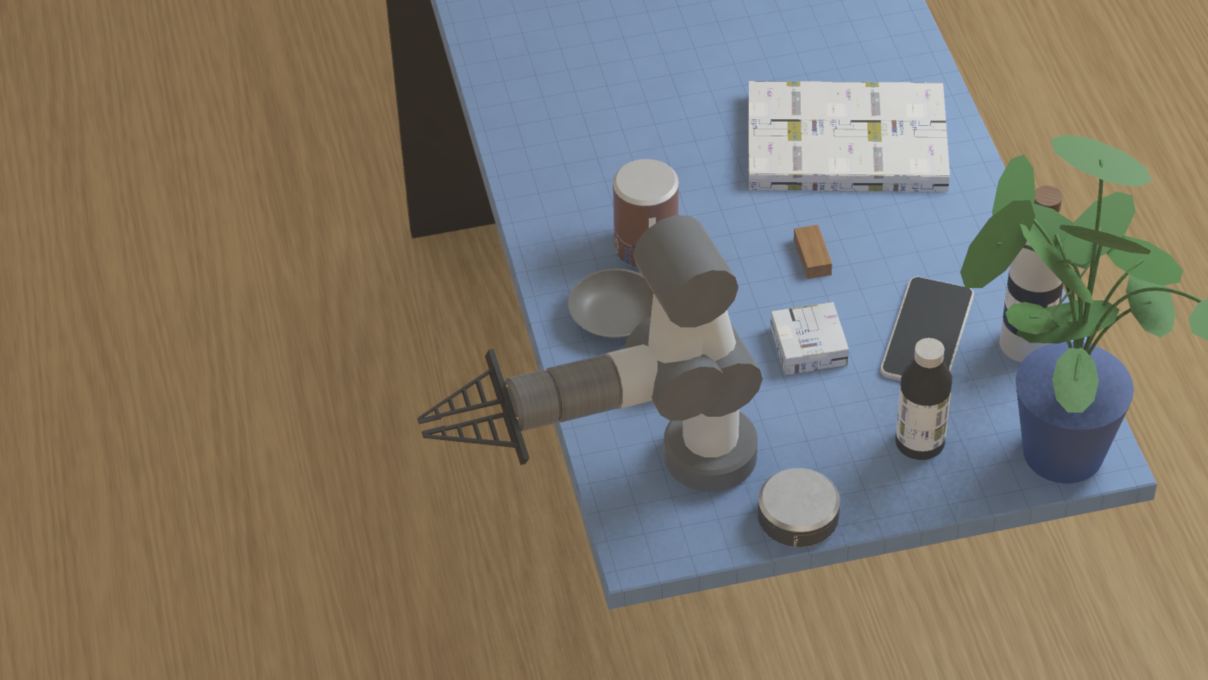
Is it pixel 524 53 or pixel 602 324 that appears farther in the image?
pixel 524 53

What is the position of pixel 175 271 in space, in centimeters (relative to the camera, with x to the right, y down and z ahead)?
(-68.3, -10.9, 431.3)

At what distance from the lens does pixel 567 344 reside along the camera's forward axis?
301.5 cm

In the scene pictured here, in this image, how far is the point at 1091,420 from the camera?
9.130ft

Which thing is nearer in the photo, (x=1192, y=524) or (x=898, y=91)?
(x=898, y=91)

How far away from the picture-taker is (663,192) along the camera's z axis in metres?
3.017

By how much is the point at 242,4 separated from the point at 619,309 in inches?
74.88

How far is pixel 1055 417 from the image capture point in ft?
9.143

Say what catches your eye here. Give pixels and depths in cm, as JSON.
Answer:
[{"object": "bowl", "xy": [611, 302], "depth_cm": 305.2}, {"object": "block", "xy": [813, 251], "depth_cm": 307.7}]

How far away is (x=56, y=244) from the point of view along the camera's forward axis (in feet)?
14.299

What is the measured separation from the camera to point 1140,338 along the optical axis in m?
4.176

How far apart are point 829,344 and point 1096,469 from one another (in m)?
0.321

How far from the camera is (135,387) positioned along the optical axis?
414.9cm

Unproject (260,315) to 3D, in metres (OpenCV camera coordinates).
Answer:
(-0.540, -0.039, 4.245)

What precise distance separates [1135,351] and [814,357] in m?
1.330

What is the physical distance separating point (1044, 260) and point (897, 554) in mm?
1346

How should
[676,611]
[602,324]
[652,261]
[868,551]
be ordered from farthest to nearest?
1. [676,611]
2. [602,324]
3. [868,551]
4. [652,261]

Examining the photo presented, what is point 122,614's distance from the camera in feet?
12.666
